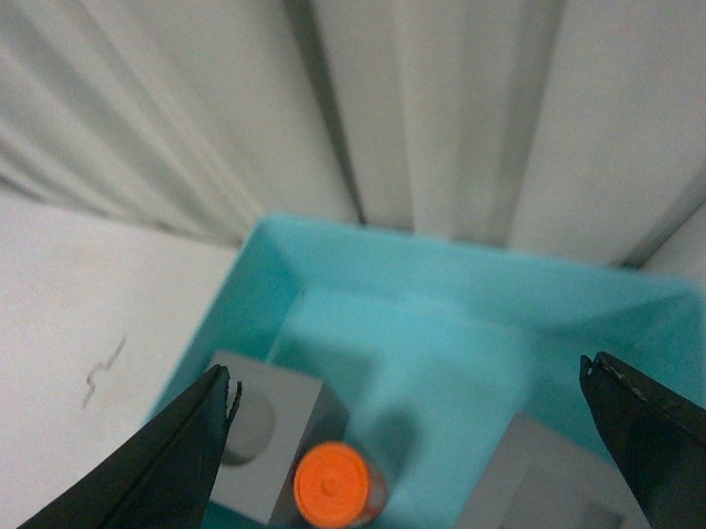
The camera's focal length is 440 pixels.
> Compared with pixel 621,369, is pixel 264,495 farther from the camera? (Y/N)
Y
> How far does the camera sit from pixel 309,32 (meters)? Just the number.
0.222
> What depth does the camera see pixel 263,239 at (meters)? Just the number.
0.358
> Pixel 163,269 and pixel 568,490: which of them is farther from the lens?
pixel 163,269
> What's the camera's distance to pixel 106,61 (meters)? Just the number.
0.263
> Measure how far pixel 264,495 and pixel 263,239 are from each other. (Unit: meters) Just the number.
0.189
